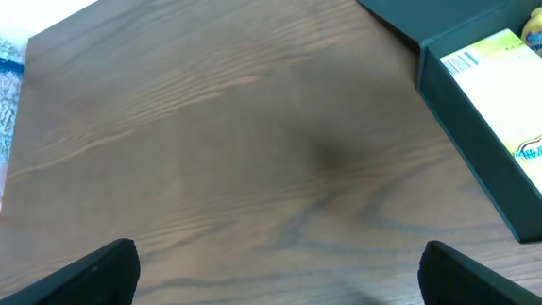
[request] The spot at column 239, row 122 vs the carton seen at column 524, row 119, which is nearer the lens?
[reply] carton seen at column 524, row 119
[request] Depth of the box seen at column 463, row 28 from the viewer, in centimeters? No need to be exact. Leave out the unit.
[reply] 26
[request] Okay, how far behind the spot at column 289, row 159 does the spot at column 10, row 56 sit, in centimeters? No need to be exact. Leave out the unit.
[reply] 25
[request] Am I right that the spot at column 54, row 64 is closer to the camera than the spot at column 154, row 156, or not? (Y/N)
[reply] N.
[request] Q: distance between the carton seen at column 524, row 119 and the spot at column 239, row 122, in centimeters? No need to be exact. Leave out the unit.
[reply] 31
